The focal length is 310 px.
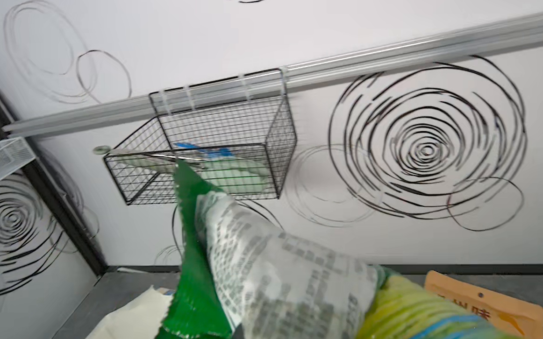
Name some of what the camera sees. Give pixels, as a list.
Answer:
- crinkly green plastic packet (287,315)

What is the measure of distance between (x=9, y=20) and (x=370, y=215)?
2.634ft

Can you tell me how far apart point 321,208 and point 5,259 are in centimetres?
72.7

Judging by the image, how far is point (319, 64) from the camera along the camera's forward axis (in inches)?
19.36

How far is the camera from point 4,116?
0.752 meters

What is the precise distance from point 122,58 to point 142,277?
20.90 inches

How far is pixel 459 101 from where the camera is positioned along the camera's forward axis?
496 mm

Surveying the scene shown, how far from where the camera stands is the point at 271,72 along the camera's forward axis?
20.37 inches

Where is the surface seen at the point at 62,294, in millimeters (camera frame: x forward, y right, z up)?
(869, -544, -307)

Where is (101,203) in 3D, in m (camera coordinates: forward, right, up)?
(0.873, -0.451, -0.085)

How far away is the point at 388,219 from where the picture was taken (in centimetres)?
64.2

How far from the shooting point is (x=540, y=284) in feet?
1.758

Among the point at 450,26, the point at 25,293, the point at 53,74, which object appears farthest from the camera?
the point at 25,293

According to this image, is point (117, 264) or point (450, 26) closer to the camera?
point (450, 26)

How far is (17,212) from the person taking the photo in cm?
79.0

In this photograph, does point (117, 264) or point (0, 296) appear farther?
point (117, 264)

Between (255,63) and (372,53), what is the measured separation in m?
0.198

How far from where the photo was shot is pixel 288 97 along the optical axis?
566mm
